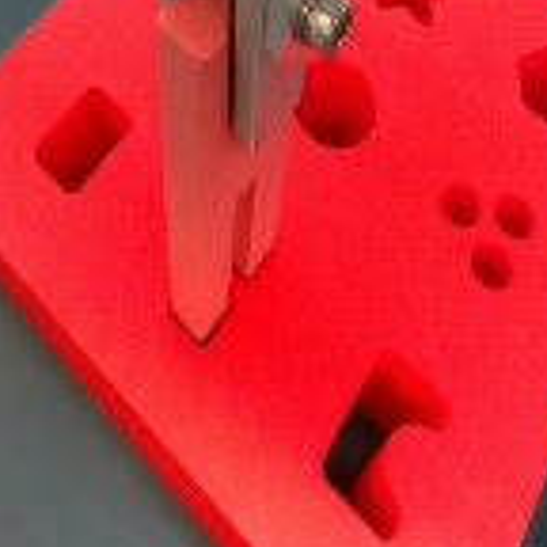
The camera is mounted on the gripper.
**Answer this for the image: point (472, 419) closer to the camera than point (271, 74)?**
no

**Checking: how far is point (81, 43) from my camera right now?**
9.3in

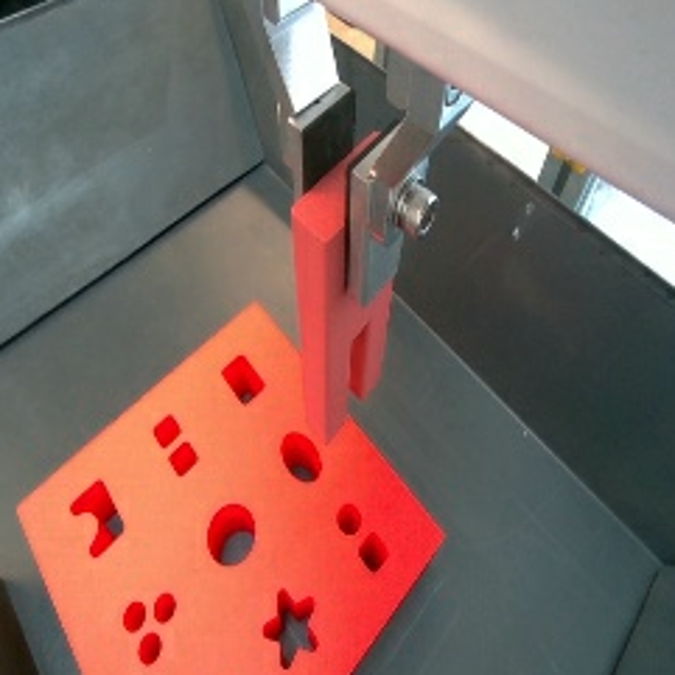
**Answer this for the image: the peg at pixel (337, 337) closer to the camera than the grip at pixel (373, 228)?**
no

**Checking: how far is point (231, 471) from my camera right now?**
13.3in

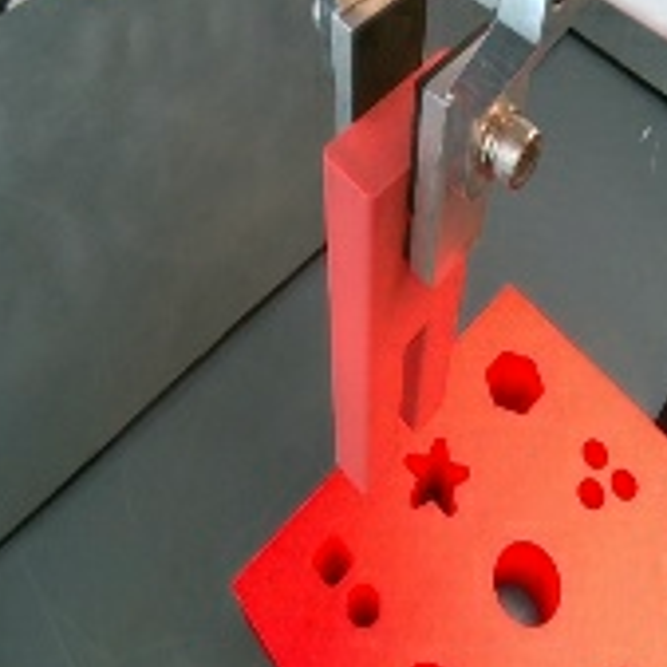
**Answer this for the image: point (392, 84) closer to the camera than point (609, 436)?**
yes

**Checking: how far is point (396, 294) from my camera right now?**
5.9in

